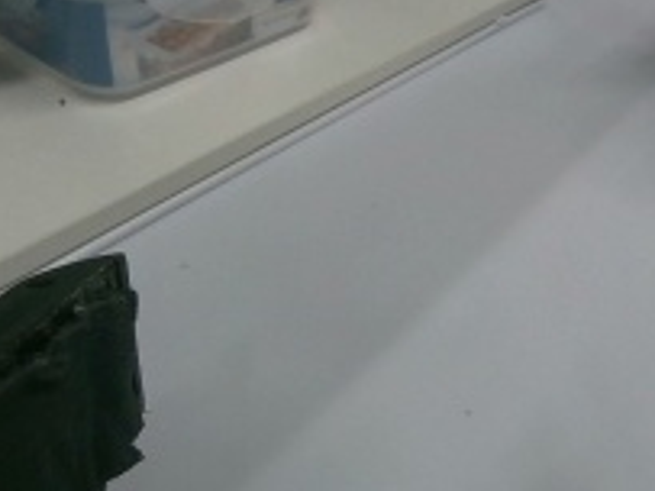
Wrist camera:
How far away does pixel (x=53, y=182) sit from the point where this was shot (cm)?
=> 21.9
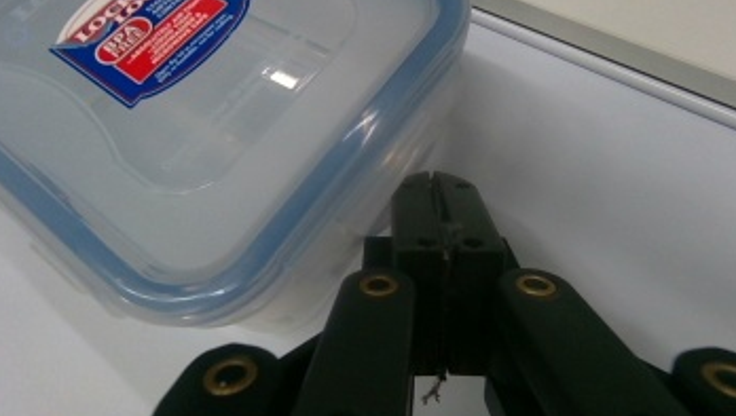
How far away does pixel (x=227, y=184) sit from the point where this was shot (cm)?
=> 8.5
